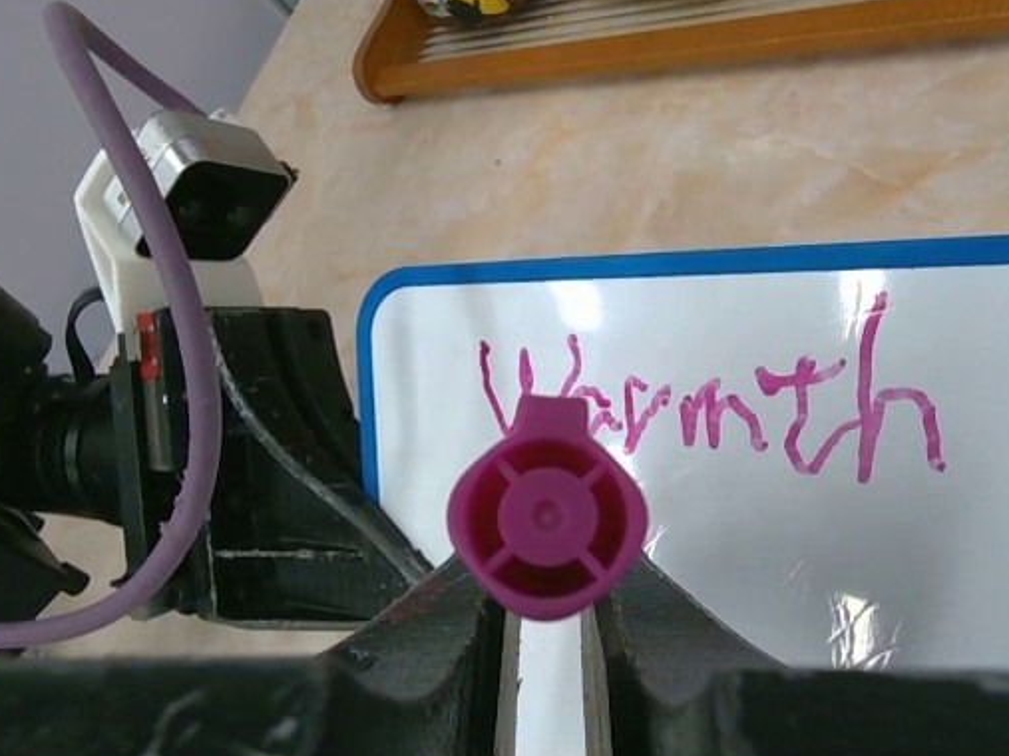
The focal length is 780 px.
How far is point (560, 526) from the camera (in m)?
0.074
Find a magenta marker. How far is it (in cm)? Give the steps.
Position in the image: (548, 518)
Endpoints: (500, 445), (597, 597)
Span in the image = sqrt((597 - 500)^2 + (597 - 445)^2) = 180 px
Real span: about 1.7 cm
Distance = focal length * real span / span in the image = 780 * 1.7 / 180 = 7.4 cm
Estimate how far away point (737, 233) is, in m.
0.362
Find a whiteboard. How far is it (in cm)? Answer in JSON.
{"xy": [906, 452], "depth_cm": 16.2}
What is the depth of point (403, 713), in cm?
4.2
